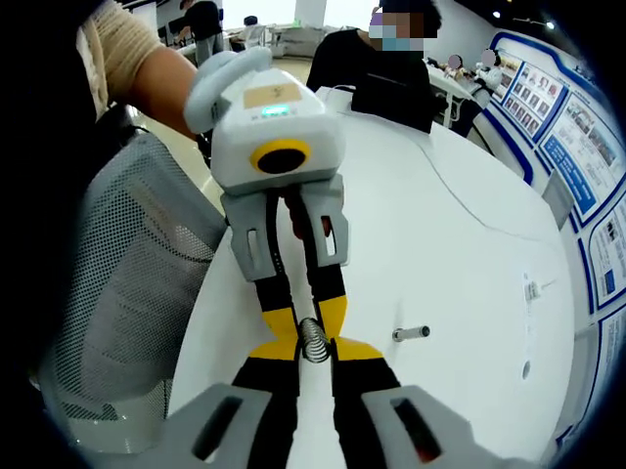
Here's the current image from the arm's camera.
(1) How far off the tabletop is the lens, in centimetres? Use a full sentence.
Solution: The camera is 22.7cm above the tabletop.
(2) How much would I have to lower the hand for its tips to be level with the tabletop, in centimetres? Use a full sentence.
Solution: The tool tip's height over the tabletop is 8.9cm.
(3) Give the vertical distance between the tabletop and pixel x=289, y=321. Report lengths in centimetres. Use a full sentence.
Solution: Relative to the tabletop, the height of pixel x=289, y=321 is 7.8cm.
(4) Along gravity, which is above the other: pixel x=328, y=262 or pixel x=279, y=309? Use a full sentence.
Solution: The one that's higher is pixel x=328, y=262.
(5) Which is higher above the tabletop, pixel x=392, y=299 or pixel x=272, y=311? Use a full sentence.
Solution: Of pixel x=392, y=299 and pixel x=272, y=311, pixel x=272, y=311 is higher.
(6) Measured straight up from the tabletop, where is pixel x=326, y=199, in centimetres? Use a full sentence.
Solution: Pixel x=326, y=199 is 12.5cm above the tabletop.
